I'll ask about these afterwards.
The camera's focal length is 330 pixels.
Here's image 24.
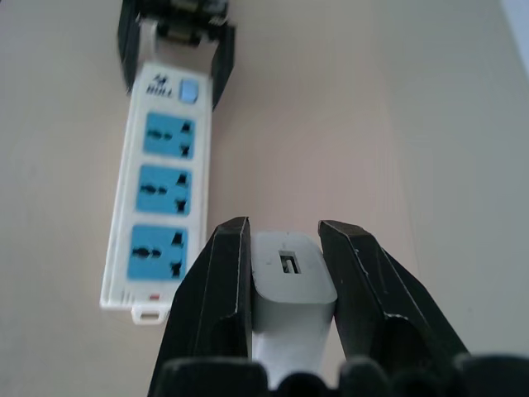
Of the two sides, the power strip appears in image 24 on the left.
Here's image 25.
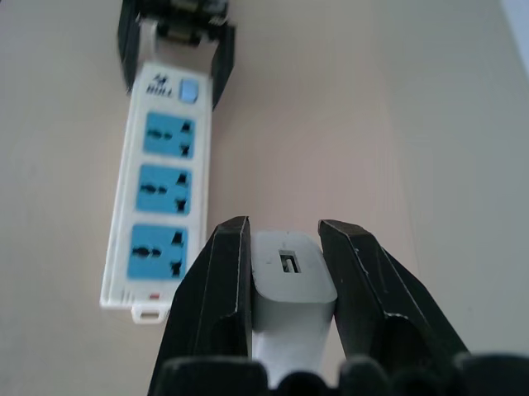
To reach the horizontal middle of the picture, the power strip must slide right.
